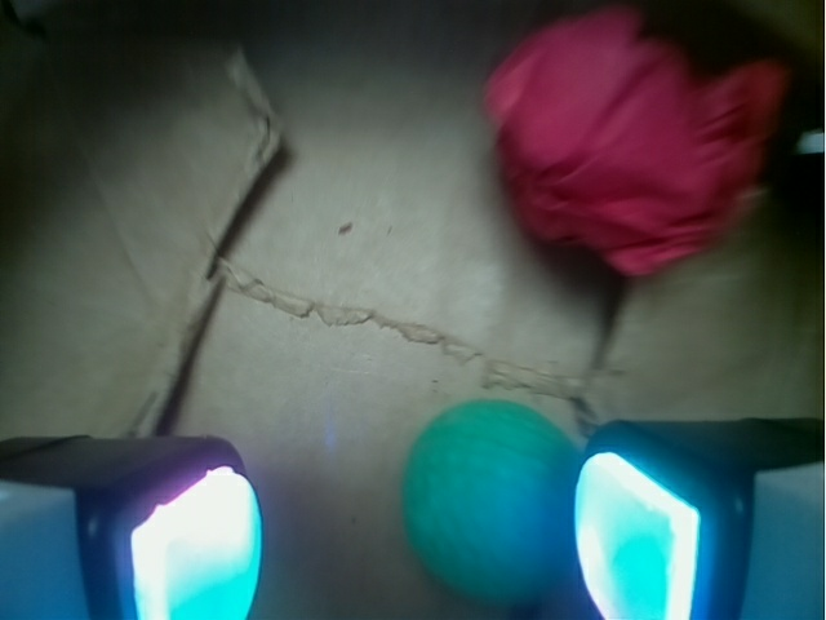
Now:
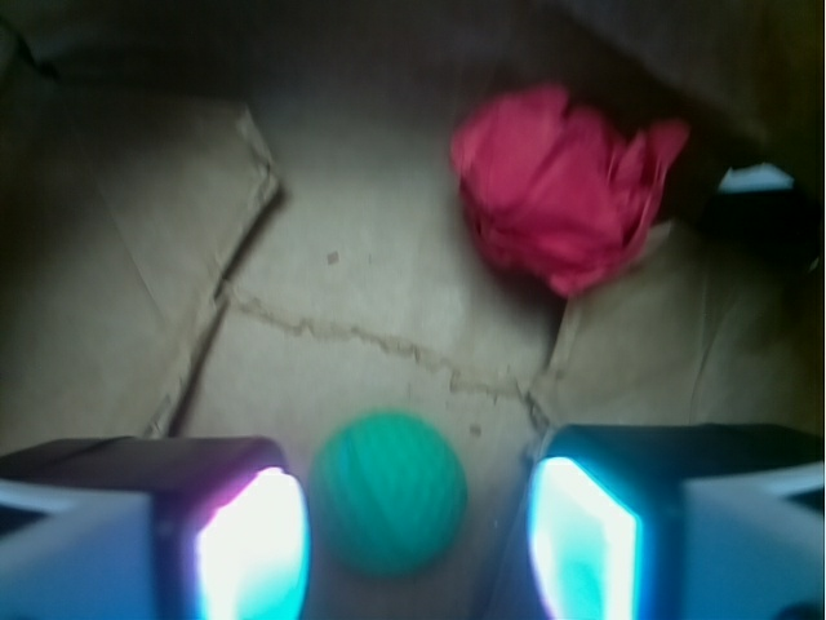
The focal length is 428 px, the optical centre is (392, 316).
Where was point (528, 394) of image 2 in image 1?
[577, 393]
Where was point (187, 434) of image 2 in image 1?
[177, 433]
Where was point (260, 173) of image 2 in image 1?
[258, 128]
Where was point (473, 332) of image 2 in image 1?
[511, 318]
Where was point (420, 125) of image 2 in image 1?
[449, 70]
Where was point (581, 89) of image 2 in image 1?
[650, 20]
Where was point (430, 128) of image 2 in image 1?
[462, 73]
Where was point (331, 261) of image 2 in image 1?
[343, 233]
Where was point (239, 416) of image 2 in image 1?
[237, 414]
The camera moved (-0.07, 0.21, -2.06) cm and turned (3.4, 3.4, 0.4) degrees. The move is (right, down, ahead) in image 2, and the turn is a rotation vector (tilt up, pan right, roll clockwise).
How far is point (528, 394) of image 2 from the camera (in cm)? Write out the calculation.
Match in image 1: (577, 393)
Lens distortion: small
Without the rotation = (577, 393) rotated by (-3.4, -3.4, -0.4) degrees = (550, 416)
Disparity in x = 550 - 528 = 22 px
Pixels from centre = 550 - 392 = 158 px
Depth = (focal length * move right - pixels from centre * move ahead) / disparity = (428 * (-0.07) - 158 * (-2.06)) / 22 = (-29.96 - (-325.48)) / 22 = 295.52 / 22 = 13.4 cm
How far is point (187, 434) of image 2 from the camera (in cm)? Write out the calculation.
Match in image 1: (177, 433)
Lens distortion: small
Without the rotation = (177, 433) rotated by (-3.4, -3.4, -0.4) degrees = (141, 467)
Disparity in x = 141 - 187 = -46 px
Pixels from centre = 141 - 392 = -251 px
Depth = (focal length * move right - pixels from centre * move ahead) / disparity = (428 * (-0.07) - (-251) * (-2.06)) / (-46) = (-29.96 - 517.06) / (-46) = -547.02 / (-46) = 11.9 cm
